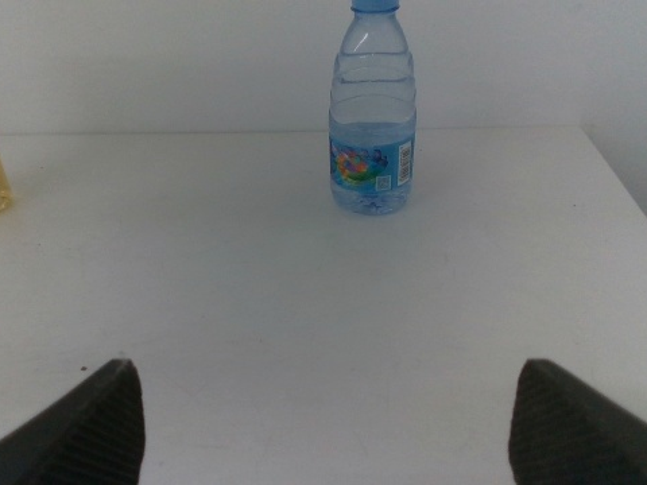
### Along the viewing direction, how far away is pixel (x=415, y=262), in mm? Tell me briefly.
The estimated depth of pixel (x=415, y=262) from the camera is 426 millimetres.

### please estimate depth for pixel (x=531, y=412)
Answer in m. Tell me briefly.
The depth of pixel (x=531, y=412) is 0.112 metres.

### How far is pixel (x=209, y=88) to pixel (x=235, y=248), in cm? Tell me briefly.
Pixel (x=209, y=88) and pixel (x=235, y=248) sit about 23.6 centimetres from each other.

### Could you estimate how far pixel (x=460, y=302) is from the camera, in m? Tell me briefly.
From the lens, pixel (x=460, y=302) is about 0.387 metres away.

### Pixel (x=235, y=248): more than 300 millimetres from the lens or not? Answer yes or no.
yes

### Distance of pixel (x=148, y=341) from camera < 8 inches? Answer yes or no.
no

